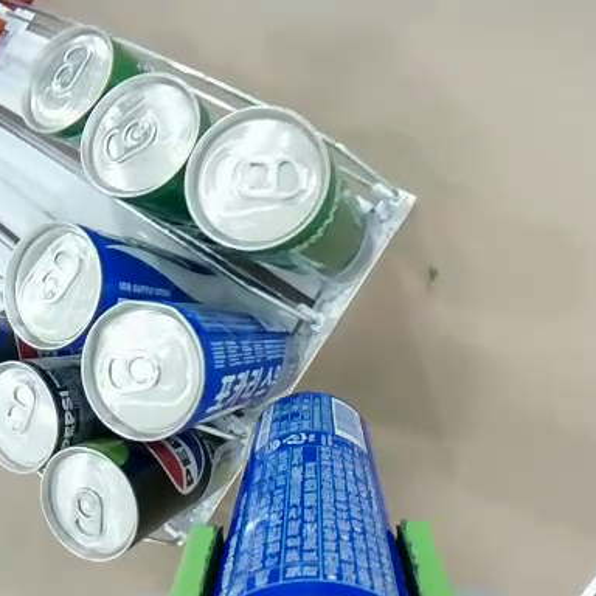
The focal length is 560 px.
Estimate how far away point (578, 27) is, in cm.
28.0
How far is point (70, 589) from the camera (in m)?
0.384
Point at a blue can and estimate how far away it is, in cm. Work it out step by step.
Pixel: (166, 365)
Edges: (187, 304), (187, 427)
Apparent size = 427 - 304 = 123 px
True size ~ 4.5 cm
Distance = focal length * true size / apparent size = 560 * 4.5 / 123 = 20.5 cm
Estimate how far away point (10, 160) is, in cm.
36.2
